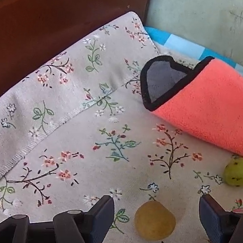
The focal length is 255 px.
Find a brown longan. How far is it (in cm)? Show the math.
Position in the image: (154, 221)
Opposite edges: (137, 209), (169, 236)
Apparent size = sqrt((169 - 137)^2 + (236 - 209)^2) = 42 px
Real size ≈ 3.1 cm
Distance = focal length * real size / apparent size = 255 * 3.1 / 42 = 18.8 cm
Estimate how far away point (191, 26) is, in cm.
38.0
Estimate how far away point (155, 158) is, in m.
0.228
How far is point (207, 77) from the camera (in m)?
0.258
